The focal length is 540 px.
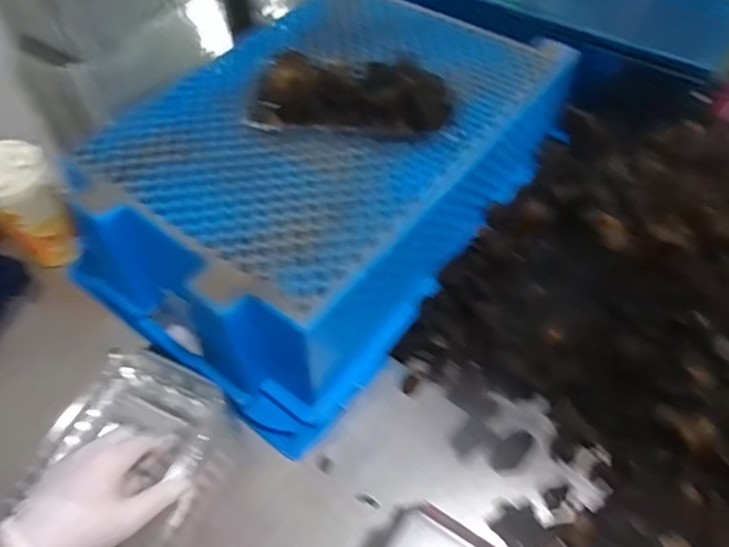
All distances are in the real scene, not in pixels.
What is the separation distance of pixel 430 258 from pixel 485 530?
28.1cm

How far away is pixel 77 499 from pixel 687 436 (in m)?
0.505

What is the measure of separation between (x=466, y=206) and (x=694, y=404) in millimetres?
296

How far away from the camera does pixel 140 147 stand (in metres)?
0.594

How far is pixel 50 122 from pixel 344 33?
388 mm

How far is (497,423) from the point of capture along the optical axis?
1.831 ft

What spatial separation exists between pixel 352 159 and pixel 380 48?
189 millimetres

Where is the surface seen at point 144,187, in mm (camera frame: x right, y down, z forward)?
(-226, -88, 552)

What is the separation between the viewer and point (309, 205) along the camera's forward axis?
544 millimetres

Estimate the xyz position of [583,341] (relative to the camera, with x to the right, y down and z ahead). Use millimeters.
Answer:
(213, 67, 528)

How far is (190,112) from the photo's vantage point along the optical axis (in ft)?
2.077

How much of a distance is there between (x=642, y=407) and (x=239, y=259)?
39.2cm

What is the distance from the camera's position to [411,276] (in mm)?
583

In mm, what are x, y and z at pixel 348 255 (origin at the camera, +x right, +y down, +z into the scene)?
(-15, -17, 501)

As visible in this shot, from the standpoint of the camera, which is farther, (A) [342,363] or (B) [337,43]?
(B) [337,43]

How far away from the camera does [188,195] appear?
21.68 inches

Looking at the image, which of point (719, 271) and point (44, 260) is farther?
point (44, 260)

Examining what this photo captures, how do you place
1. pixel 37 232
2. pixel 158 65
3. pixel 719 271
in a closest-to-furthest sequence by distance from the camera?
1. pixel 719 271
2. pixel 37 232
3. pixel 158 65

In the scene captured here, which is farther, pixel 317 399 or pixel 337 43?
pixel 337 43

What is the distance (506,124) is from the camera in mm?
614

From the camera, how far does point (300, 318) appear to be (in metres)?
0.467

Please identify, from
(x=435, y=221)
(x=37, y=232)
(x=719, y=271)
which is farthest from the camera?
(x=37, y=232)

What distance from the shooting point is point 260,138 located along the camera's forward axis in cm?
59.3
